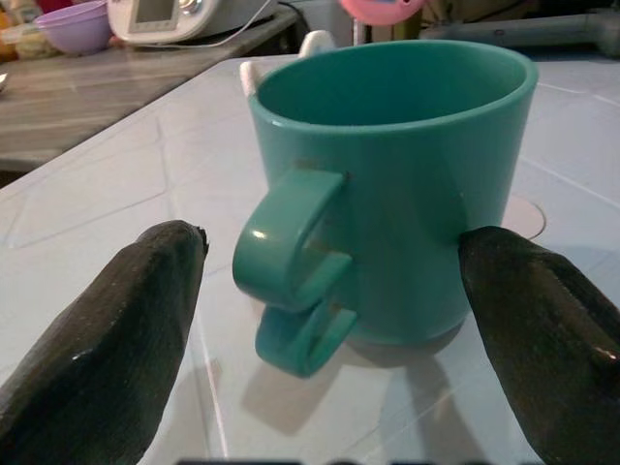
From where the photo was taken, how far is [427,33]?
40.4 centimetres

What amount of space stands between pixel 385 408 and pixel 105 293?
94 millimetres

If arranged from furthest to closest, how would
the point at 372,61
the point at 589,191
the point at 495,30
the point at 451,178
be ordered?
the point at 495,30 > the point at 589,191 > the point at 372,61 > the point at 451,178

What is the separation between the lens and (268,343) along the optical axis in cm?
9.6

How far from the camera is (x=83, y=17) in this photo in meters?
0.75

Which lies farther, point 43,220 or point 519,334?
point 43,220

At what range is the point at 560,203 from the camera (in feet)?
0.65

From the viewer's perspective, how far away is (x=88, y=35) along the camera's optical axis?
2.506 ft

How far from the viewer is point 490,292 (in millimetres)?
83

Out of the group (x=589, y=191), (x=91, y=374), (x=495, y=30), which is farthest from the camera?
(x=495, y=30)

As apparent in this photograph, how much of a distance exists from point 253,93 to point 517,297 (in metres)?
0.08

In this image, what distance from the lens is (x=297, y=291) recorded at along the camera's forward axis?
0.277 feet

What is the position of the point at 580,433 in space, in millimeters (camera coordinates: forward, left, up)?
(60, -41, -32)

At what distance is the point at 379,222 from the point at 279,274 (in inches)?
1.14

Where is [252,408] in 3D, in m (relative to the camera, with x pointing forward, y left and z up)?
(0.130, 0.020, -0.060)

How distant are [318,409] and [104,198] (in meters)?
0.22

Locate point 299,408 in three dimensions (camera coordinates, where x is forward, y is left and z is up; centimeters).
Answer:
(12.7, 0.4, -5.9)

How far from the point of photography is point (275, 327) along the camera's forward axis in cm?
9.5

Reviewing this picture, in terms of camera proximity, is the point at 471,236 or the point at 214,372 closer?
the point at 471,236

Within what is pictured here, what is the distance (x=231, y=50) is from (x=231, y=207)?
466 millimetres

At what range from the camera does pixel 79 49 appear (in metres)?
0.78

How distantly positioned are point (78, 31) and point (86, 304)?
0.89 meters
